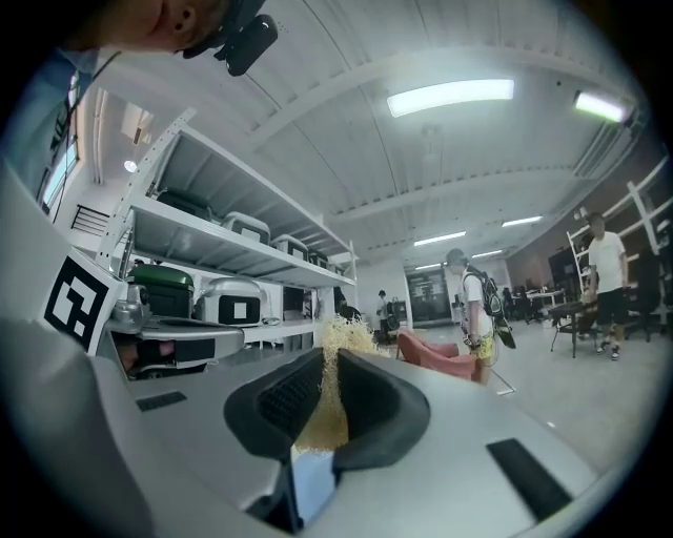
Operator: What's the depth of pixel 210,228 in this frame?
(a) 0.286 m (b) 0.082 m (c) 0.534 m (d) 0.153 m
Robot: (c)
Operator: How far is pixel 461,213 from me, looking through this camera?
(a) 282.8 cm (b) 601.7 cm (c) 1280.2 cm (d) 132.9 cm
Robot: (a)
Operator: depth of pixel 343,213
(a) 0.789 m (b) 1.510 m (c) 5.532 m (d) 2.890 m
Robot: (d)
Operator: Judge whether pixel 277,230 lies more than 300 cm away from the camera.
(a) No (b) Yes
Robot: (a)
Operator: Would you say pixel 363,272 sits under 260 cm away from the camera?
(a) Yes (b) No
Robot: (b)
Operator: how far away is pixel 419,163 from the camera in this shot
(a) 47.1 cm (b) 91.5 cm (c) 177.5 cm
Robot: (c)
